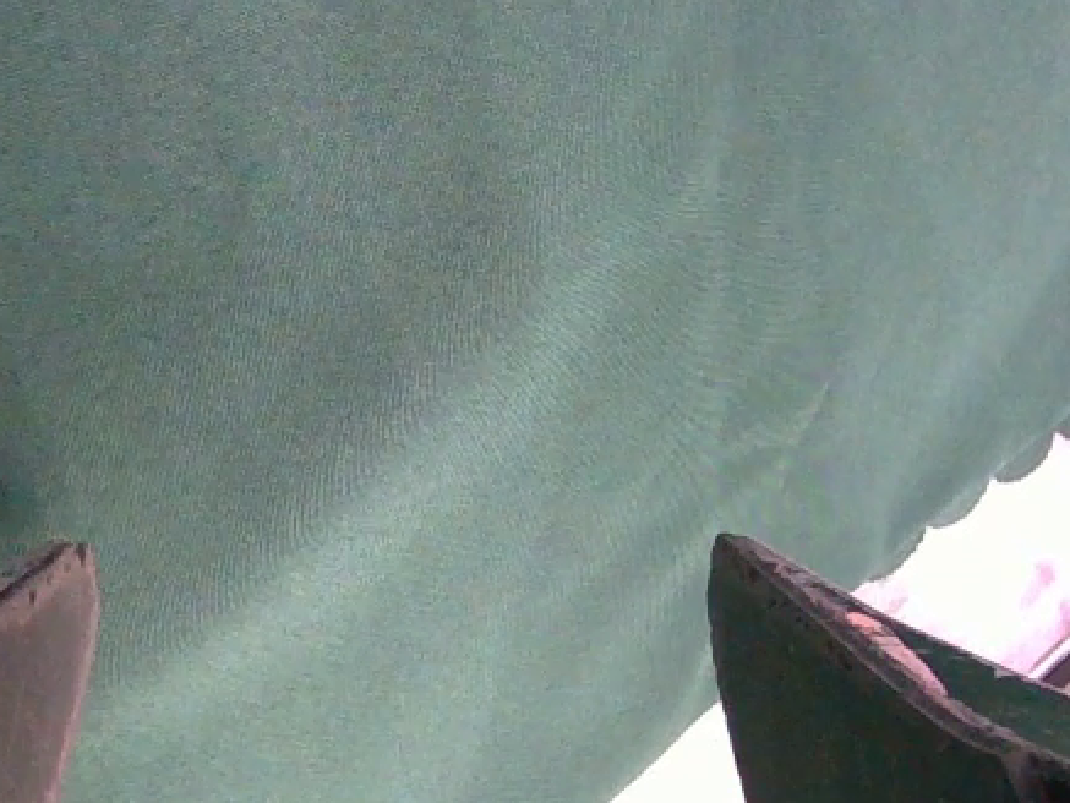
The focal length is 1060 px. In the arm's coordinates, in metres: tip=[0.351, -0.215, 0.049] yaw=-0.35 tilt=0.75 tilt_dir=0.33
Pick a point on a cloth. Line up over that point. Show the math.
Cloth: pixel (383, 228)
Where the gripper would land: (278, 474)
Gap right in the picture ≈ 0.021 m
Gap up in the picture ≈ 0.038 m
Picture right, in the arm's axes = (cos(yaw), sin(yaw)) = (cos(-0.35), sin(-0.35)) = (0.939, -0.343)
Picture up, in the arm's axes = (-sin(yaw), cos(yaw)) = (0.343, 0.939)
Move = gap right × picture right + gap up × picture up = 0.021 × (0.939, -0.343) + 0.038 × (0.343, 0.939) = (0.033, 0.028) m
Target = tip + move = (0.351, -0.215) + (0.033, 0.028) = (0.384, -0.187) m
Distance to move = √(0.033² + 0.028²) = 0.043 m
Already lined up (within 0.02 m)? 0.043 ≥ 0.02, so no
